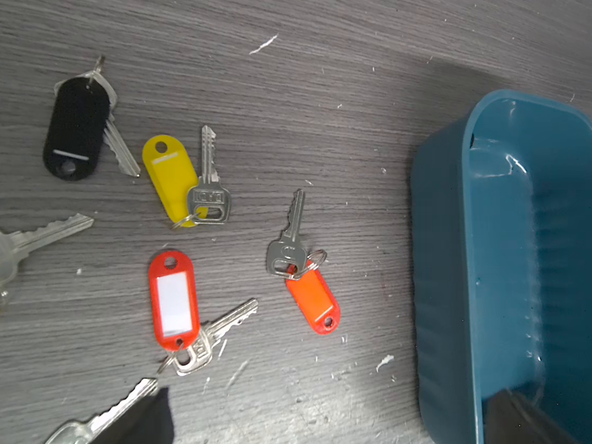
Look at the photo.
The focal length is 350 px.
Would nudging the camera leftward bring the silver key located at (x=68, y=440) closer to the middle of the view?
yes
To drag the black fob key located at (x=83, y=105) away from the centre of the photo, which way should it be pulled, right or left?
left
If you stood behind the camera looking the way it points, which hand would be on the side of the silver key located at (x=68, y=440): right or left?
left
